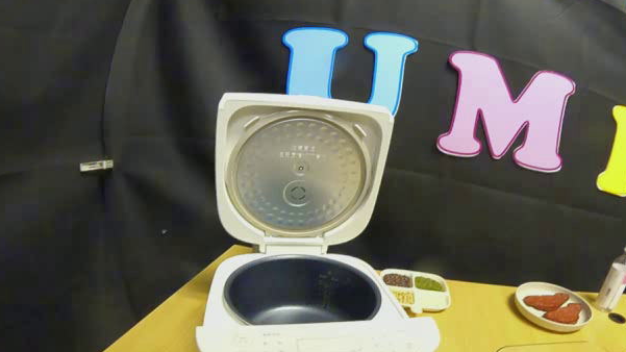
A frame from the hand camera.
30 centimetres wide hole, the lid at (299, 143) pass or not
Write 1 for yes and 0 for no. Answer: 1
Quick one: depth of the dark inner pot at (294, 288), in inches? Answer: 20.1 inches, roughly.
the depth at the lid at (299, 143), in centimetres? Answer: About 41.9 centimetres from the camera.
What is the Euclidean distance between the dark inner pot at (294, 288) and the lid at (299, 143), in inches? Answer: Approximately 10.0 inches.
